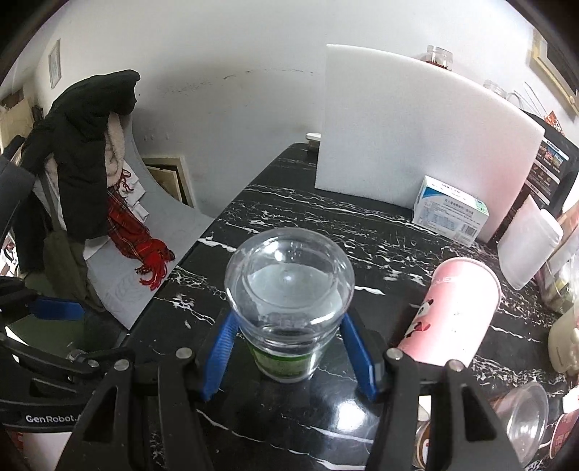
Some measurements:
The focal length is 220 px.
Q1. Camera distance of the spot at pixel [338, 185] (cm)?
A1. about 37.0cm

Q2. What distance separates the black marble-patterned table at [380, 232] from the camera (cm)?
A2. about 31.1cm

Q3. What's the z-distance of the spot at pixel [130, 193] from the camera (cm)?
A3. about 62.3cm

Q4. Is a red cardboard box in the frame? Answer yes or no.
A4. no

